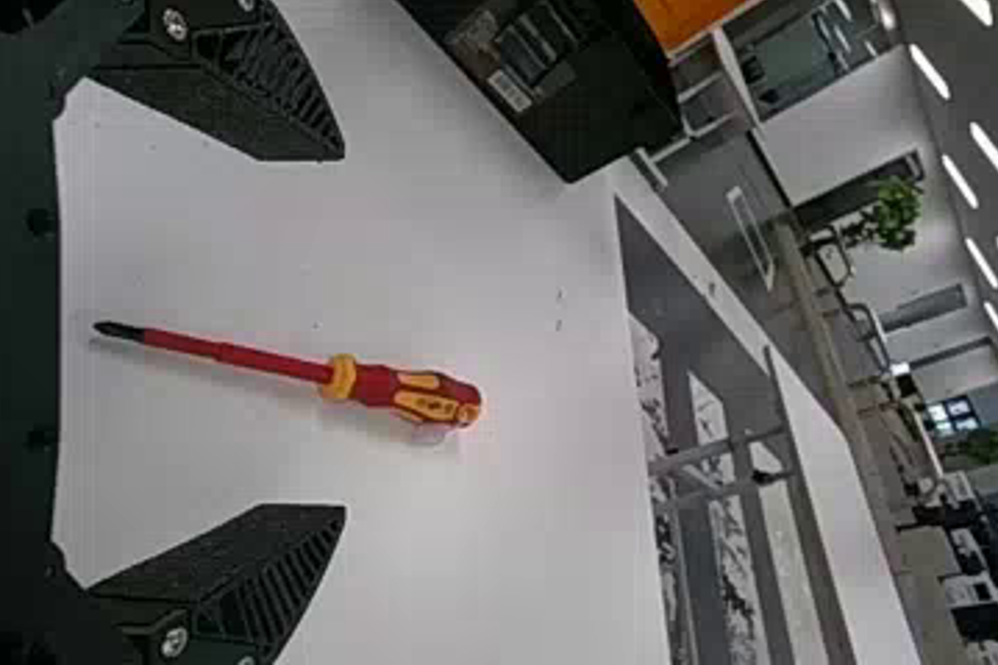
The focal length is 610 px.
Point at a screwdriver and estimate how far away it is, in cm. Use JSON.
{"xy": [426, 396], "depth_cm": 34.2}
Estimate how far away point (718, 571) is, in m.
2.485
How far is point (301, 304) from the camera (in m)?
0.332
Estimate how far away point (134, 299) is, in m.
0.258
